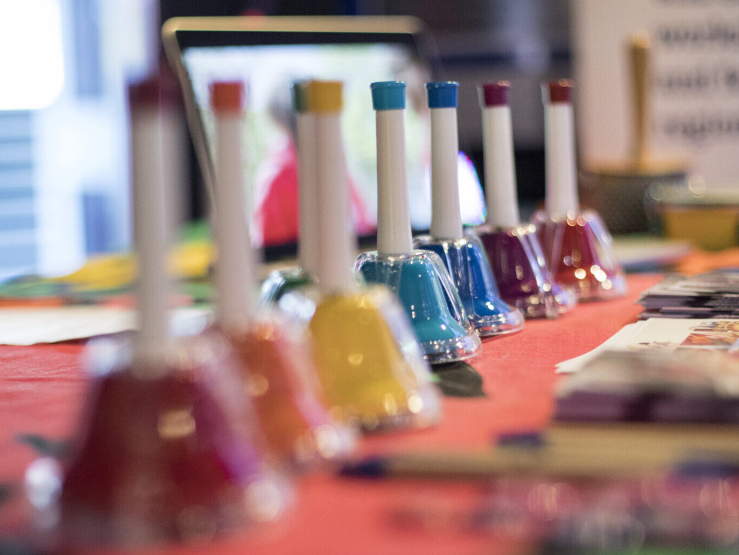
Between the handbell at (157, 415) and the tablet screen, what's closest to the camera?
the handbell
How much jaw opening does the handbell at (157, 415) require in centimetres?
7.7 cm
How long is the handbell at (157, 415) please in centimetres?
15.5 cm
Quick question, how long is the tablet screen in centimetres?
25.3 cm
